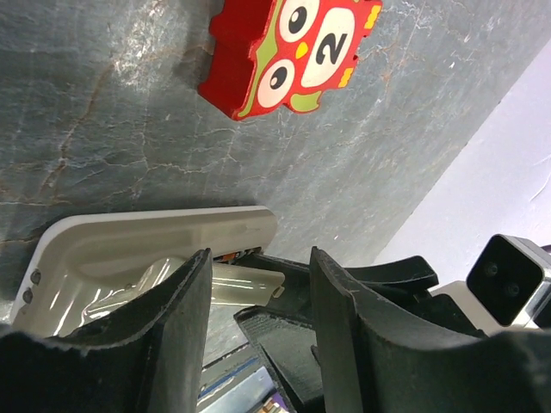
[request] Which sits in front relative to the camera, point [518, 37] or the beige tray located at [136, 236]? Use a full sentence.
[reply] Point [518, 37] and the beige tray located at [136, 236] differ in depth, and the closer of them is the beige tray located at [136, 236].
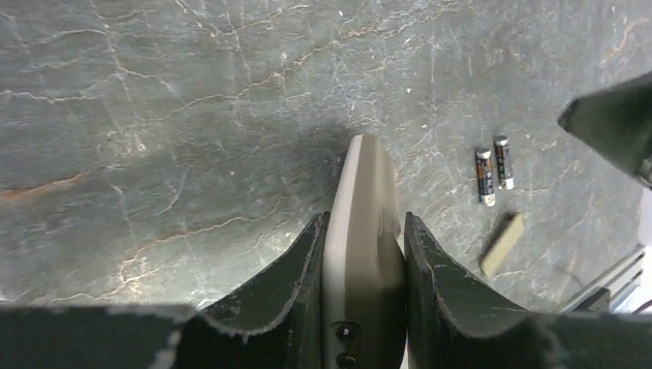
[request] Which sits in front relative to the camera, the remote control located at [364, 263] or the beige cover located at [500, 242]? Use a full sentence.
[reply] The remote control located at [364, 263] and the beige cover located at [500, 242] differ in depth, and the closer of them is the remote control.
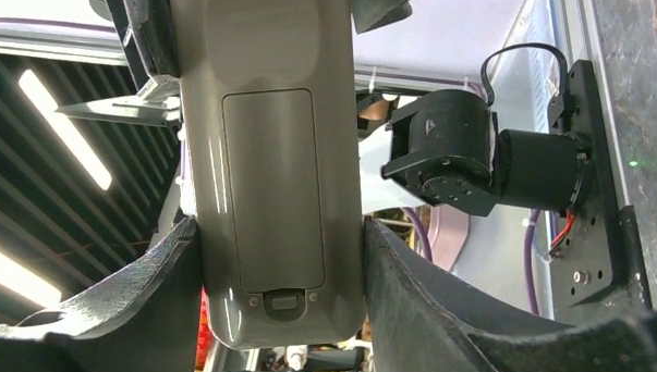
[request] Which sits in front relative to the camera, point [437, 329] or point [53, 78]? Use a full sentence.
[reply] Point [437, 329] and point [53, 78] differ in depth, and the closer of them is point [437, 329].
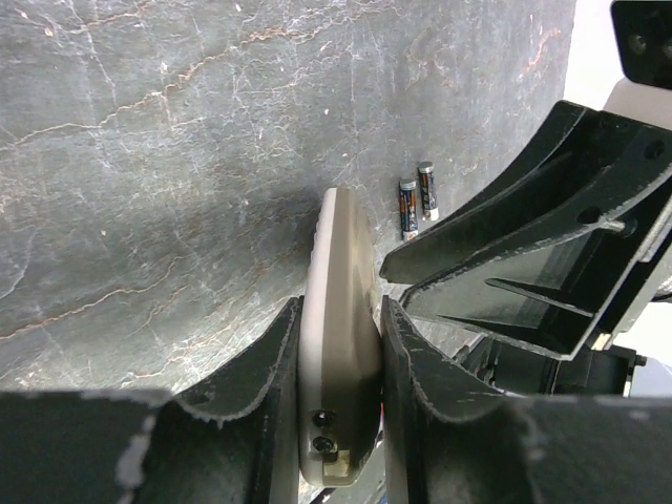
[request] Which sits in front relative to the camera, point [497, 98] or the remote control located at [339, 347]? Use a full sentence.
[reply] Point [497, 98] and the remote control located at [339, 347] differ in depth, and the closer of them is the remote control located at [339, 347].
